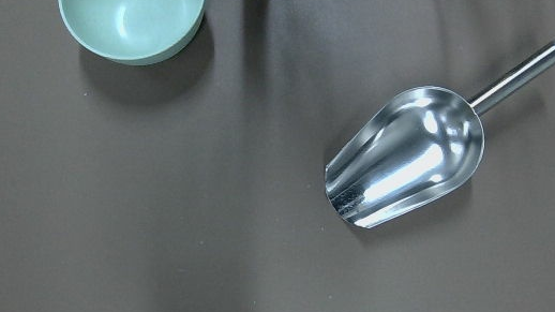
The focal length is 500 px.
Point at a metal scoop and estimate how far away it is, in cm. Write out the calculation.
Position in the image: (418, 149)
Edge pixels: (427, 87), (471, 174)
Size in pixels = √((471 − 427)² + (174 − 87)²) = 97 px
Real size ≈ 8.6 cm
Distance from the camera = focal length × real size ÷ size in pixels = 500 × 8.6 ÷ 97 = 44.3 cm
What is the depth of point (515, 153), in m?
0.471
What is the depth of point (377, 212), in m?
0.449
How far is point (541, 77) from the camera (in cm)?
48.2
